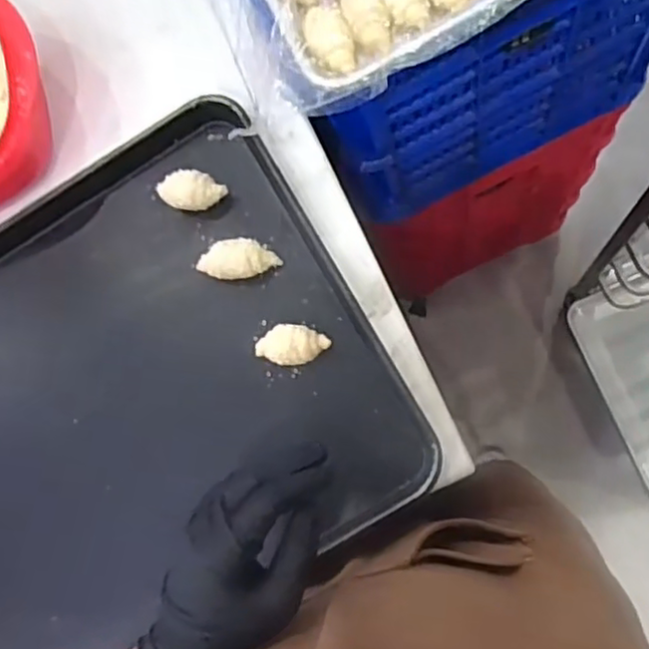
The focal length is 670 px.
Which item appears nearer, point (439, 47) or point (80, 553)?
point (439, 47)

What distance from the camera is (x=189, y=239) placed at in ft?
2.062

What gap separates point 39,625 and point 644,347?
40.43 inches

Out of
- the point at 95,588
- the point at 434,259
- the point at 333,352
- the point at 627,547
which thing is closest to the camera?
the point at 333,352

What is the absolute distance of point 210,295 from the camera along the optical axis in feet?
2.047

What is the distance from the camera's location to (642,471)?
110.9 cm

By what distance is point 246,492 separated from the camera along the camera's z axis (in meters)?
0.402

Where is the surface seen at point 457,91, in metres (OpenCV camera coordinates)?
(0.134, -0.231, 0.677)

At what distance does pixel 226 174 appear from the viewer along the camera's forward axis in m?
0.630

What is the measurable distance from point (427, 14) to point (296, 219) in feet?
0.639

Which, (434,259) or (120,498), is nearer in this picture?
(120,498)

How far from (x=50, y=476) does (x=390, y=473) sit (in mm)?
354

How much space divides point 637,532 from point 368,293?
112.5 centimetres

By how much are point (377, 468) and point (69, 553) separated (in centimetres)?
33.7

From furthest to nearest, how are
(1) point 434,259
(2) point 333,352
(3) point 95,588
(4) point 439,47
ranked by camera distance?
(1) point 434,259
(3) point 95,588
(2) point 333,352
(4) point 439,47

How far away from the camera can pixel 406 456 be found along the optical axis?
1.847 feet

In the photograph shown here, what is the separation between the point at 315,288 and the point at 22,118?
283 millimetres

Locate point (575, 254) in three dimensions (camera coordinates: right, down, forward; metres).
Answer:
(0.558, -0.151, 1.452)

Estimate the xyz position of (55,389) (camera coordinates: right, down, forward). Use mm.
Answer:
(-264, 67, 675)

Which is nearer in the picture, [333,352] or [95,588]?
[333,352]

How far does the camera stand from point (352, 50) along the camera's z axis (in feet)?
1.750

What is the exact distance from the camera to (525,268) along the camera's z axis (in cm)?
146.7

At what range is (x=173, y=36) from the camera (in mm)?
683
